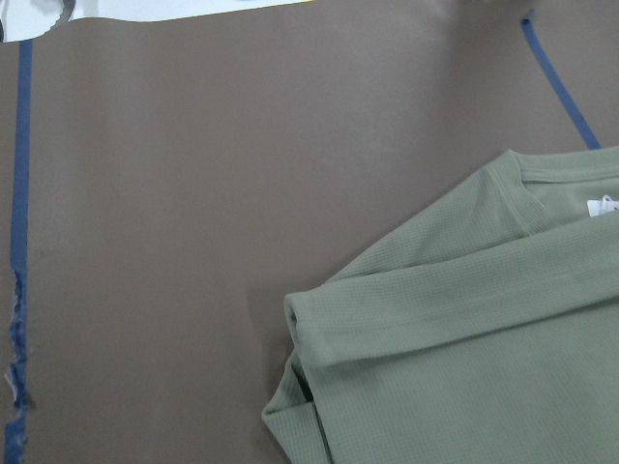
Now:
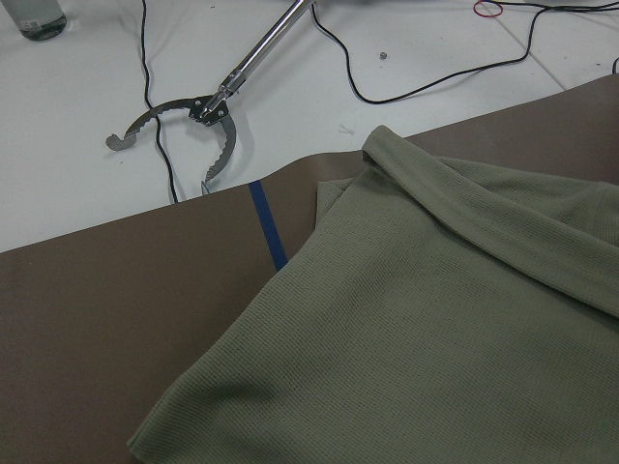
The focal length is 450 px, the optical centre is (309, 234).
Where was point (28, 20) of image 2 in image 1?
out of view
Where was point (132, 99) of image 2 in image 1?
out of view
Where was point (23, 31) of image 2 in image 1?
out of view
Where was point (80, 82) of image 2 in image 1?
out of view
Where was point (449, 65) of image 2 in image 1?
out of view
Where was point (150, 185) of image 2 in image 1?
out of view
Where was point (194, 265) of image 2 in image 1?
out of view
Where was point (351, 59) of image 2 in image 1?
out of view
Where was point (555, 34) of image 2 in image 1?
out of view
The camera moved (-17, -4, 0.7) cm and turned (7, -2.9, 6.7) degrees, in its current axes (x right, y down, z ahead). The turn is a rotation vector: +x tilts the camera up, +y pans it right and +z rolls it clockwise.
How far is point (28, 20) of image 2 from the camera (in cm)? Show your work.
In image 1: out of view, so can't triangulate
Depth by eye ~ 64.2 cm
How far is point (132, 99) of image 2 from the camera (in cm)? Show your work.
In image 1: out of view, so can't triangulate
Depth by eye ~ 59.0 cm
